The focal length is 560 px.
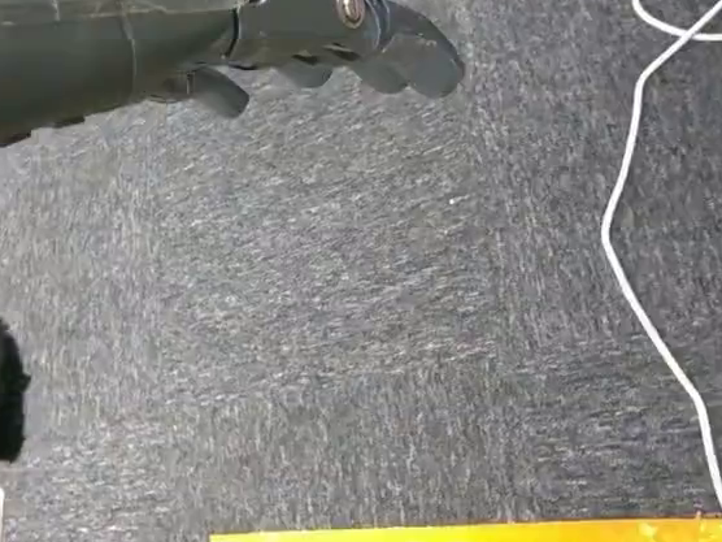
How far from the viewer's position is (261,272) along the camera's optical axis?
27.99 inches

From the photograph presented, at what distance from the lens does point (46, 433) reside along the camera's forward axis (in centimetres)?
80.4

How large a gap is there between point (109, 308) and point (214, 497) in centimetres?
32.6

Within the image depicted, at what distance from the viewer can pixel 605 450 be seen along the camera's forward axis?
0.505 meters

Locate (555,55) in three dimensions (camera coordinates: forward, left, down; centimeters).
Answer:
(61.3, -21.0, -23.4)

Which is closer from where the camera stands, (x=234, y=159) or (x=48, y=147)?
(x=234, y=159)

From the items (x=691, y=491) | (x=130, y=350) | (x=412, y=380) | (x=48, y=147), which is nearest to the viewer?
(x=691, y=491)

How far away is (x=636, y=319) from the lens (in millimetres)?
519

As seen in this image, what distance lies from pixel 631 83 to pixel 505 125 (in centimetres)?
12.7

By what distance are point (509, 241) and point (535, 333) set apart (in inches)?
3.90

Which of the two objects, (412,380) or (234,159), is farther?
(234,159)

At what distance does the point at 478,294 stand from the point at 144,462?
485 mm

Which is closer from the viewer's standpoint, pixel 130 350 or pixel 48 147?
pixel 130 350

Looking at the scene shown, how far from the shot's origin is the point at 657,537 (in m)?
0.472

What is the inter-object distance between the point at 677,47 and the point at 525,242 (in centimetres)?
23.9

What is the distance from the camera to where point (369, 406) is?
0.610 meters

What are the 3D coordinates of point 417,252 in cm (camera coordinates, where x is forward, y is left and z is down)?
(62.8, -6.2, -2.0)

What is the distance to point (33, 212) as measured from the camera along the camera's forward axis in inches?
37.03

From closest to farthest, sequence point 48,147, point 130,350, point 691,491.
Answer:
point 691,491 → point 130,350 → point 48,147

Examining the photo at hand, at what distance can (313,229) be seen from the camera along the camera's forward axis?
27.26 inches

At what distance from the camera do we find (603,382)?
20.40 inches

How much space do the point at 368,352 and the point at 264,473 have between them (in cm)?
19.0

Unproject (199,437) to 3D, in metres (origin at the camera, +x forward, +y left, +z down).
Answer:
(0.693, 0.205, 0.210)
